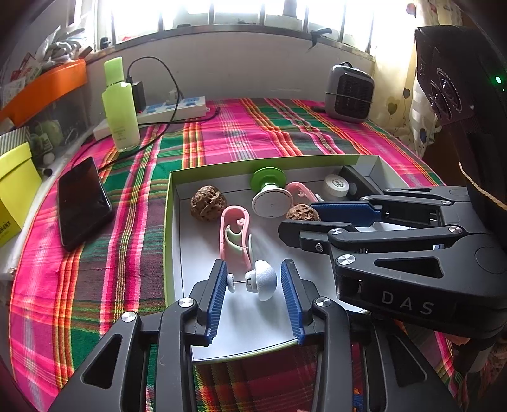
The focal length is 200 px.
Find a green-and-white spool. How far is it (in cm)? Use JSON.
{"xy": [269, 196], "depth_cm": 15.2}
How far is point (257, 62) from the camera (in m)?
0.43
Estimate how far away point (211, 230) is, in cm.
16.0
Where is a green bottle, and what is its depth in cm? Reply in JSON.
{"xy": [120, 105], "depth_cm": 20.2}
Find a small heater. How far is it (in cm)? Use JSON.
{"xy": [349, 92], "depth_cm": 32.6}
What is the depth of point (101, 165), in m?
0.23
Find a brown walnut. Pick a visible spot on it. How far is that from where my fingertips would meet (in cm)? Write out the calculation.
Where the fingertips would meet: at (253, 266), depth ≈ 13.1 cm
Brown walnut: at (301, 212), depth ≈ 13.6 cm
Forward = object depth - fingertip depth = 13.6 - 13.1 = 0.5 cm
Right of the fingertips ≈ 3.4 cm
Down from the fingertips ≈ -3.7 cm
Total distance = sqrt(forward^2 + right^2 + down^2) = sqrt(0.5^2 + 3.4^2 + (-3.7)^2) = 5.0 cm
